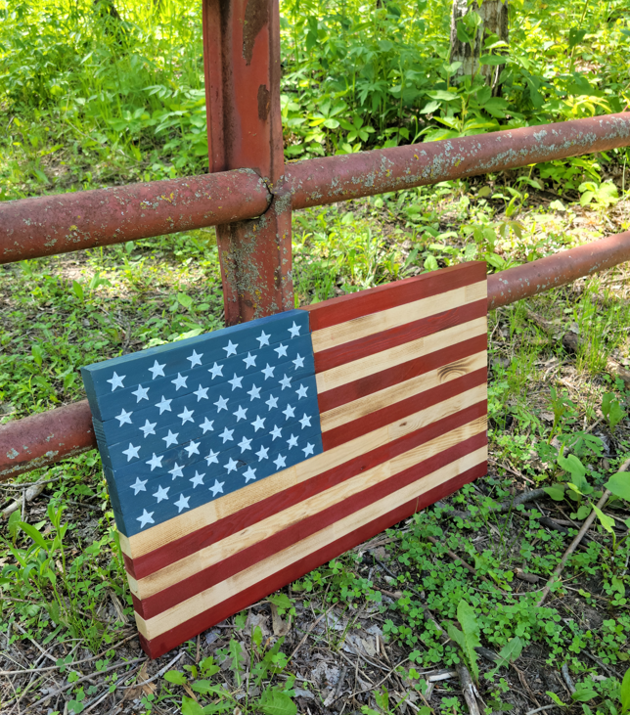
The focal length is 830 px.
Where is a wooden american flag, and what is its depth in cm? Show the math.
Position in the image: (293, 456)
Edges: (120, 541), (484, 324)
Span in pixels = sqrt((484 - 120)^2 + (541 - 324)^2) = 424 px
True span ≈ 57.4 cm
Distance = focal length * true span / span in pixels = 830 * 57.4 / 424 = 112.4 cm
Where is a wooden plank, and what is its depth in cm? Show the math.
Position in the image: (293, 475)
Edges: (123, 549), (484, 390)
Span in pixels = sqrt((484 - 123)^2 + (549 - 390)^2) = 394 px
True span ≈ 53.6 cm
Distance = focal length * true span / span in pixels = 830 * 53.6 / 394 = 112.9 cm
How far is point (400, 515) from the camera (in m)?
1.29
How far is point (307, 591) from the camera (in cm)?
116.7
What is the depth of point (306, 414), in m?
1.15
